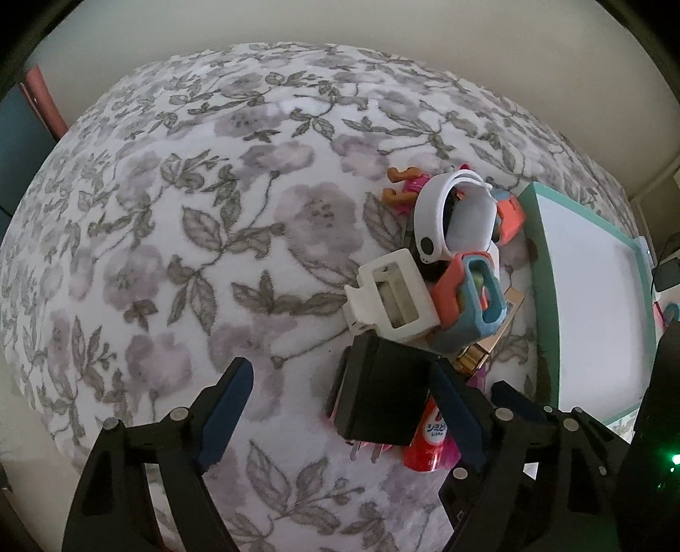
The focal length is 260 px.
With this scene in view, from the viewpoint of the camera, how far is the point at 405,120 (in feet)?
0.758

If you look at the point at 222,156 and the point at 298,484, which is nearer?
the point at 298,484

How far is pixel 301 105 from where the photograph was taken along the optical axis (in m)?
0.228

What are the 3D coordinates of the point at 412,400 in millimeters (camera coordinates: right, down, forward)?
(35, 52, 114)

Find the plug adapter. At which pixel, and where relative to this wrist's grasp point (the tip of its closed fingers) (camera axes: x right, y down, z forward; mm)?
(378, 395), offset (18, 12, -19)

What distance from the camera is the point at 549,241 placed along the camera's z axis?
0.644 ft

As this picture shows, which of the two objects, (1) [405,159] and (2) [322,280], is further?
(1) [405,159]

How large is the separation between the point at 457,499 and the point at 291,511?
11.3cm

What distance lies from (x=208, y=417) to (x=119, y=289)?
0.575ft

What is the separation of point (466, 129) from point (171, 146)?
33.1 centimetres

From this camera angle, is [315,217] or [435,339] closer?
[435,339]

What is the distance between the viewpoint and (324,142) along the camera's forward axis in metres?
0.214

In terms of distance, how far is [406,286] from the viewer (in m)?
0.146

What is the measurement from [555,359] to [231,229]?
26.3cm

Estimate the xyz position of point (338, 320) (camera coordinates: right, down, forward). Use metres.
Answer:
(0.000, 0.018, 0.167)

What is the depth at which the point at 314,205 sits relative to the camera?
0.192 m

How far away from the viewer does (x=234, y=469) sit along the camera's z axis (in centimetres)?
13.1

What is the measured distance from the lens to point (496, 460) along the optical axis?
0.166ft
